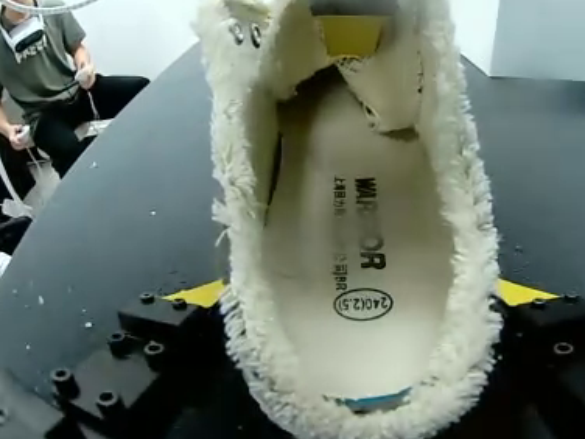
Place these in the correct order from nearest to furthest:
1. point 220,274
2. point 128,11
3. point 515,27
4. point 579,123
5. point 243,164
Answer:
point 243,164 < point 220,274 < point 579,123 < point 515,27 < point 128,11

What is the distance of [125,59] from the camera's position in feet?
4.323

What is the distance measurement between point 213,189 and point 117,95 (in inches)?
49.91

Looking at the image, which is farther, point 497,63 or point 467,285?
point 497,63

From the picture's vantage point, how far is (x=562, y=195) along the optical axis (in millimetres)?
138

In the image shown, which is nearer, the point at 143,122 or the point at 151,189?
the point at 151,189

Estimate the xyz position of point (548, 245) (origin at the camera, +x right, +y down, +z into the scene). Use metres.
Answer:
(0.117, 0.017, 0.119)

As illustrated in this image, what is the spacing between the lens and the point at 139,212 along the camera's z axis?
0.584ft

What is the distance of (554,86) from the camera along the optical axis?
232mm

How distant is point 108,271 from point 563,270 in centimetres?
21.7

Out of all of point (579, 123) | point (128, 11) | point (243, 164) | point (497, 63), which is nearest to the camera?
point (243, 164)

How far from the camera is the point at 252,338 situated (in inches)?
2.81

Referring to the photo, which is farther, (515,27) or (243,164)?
(515,27)

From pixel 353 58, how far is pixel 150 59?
5.043 feet

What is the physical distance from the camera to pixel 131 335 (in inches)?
3.06

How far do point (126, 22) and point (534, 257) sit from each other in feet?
5.444

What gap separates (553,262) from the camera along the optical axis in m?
0.112

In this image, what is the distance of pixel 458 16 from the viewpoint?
295mm

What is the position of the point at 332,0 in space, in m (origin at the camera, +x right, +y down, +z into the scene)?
(0.009, -0.066, 0.084)

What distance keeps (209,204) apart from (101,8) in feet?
5.269

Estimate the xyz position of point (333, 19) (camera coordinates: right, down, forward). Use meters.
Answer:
(0.011, -0.066, 0.094)

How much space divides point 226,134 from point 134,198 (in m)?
0.129

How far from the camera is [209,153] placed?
0.213 metres
